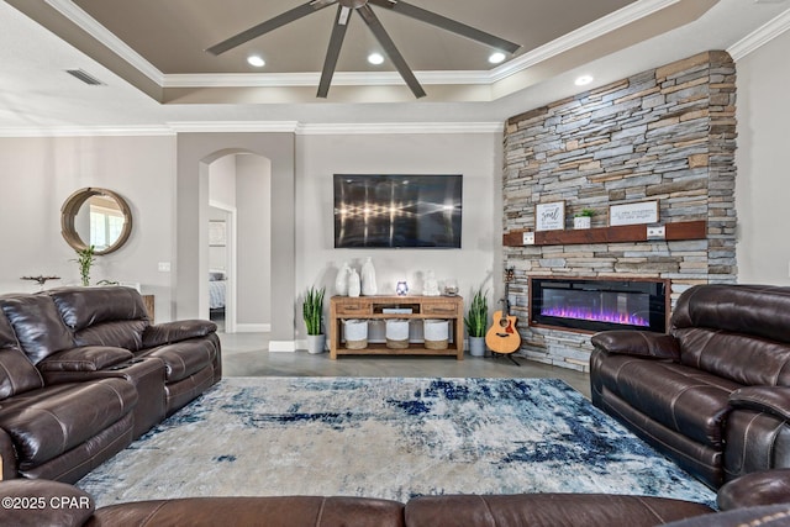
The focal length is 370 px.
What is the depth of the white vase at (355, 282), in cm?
460.2
